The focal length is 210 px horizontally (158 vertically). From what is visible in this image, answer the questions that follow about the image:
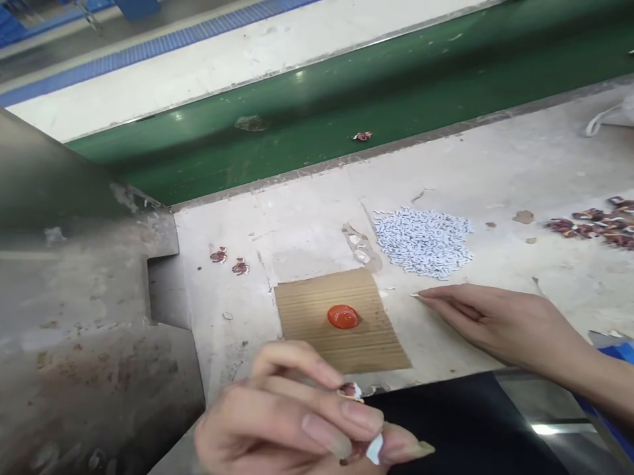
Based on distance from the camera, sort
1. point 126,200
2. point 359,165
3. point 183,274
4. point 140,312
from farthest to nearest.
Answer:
point 359,165 → point 183,274 → point 126,200 → point 140,312

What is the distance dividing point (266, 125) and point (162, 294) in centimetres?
50.4

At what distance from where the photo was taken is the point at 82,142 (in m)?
0.452

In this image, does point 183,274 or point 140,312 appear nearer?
point 140,312

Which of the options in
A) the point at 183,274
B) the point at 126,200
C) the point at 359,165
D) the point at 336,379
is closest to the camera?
the point at 336,379

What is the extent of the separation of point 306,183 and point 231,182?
0.485 ft

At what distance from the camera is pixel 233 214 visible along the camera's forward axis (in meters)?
0.353

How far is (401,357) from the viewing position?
271mm

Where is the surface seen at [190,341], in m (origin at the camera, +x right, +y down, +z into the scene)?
(-0.176, 0.194, 0.259)

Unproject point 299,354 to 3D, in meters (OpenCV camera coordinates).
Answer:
(-0.011, 0.091, 0.122)

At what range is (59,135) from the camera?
48.5cm

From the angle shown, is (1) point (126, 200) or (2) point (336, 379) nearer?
(2) point (336, 379)

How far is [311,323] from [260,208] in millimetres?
252

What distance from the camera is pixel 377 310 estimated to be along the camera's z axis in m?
0.293

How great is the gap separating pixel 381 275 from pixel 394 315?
2.69 inches

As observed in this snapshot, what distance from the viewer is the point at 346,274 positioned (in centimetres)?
31.6

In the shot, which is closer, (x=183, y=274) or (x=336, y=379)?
(x=336, y=379)

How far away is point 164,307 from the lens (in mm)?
287

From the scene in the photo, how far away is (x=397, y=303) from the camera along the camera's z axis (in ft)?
0.998

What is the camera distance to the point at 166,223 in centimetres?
31.3

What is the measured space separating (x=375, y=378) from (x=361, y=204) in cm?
31.0

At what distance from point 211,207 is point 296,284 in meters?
0.241

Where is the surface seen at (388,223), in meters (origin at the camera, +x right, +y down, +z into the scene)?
(0.102, -0.029, 0.344)
